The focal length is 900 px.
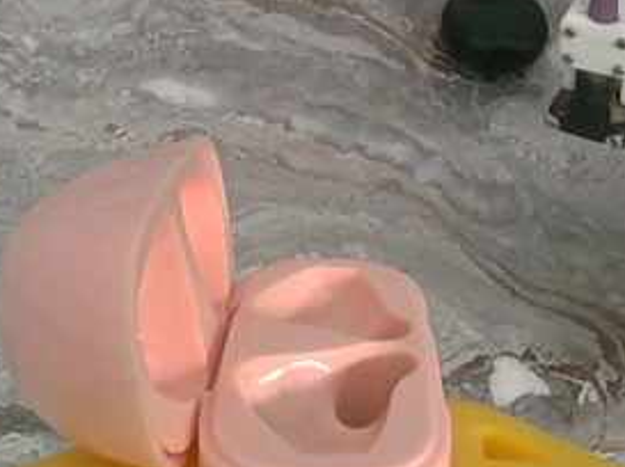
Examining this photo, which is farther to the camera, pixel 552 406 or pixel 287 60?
pixel 287 60

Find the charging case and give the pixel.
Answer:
[319, 454]

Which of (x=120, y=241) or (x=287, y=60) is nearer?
(x=120, y=241)

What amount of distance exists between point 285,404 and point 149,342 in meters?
0.014

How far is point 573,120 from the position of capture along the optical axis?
262mm

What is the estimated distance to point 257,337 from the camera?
8.3cm

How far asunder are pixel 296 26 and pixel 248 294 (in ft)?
1.092

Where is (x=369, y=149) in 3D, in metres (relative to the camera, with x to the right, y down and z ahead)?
(0.024, -0.036, 0.379)

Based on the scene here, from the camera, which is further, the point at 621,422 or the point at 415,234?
the point at 415,234

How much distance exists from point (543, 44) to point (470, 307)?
0.134m

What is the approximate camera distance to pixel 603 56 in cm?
24.4

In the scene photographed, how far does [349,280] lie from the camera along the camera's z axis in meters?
0.096

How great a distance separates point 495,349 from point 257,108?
14.0 cm

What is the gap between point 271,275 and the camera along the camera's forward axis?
0.314 ft

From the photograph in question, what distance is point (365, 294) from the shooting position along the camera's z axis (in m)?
0.094

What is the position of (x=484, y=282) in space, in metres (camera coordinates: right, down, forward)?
(0.067, 0.018, 0.354)

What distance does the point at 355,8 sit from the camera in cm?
42.0

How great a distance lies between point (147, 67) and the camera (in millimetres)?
389
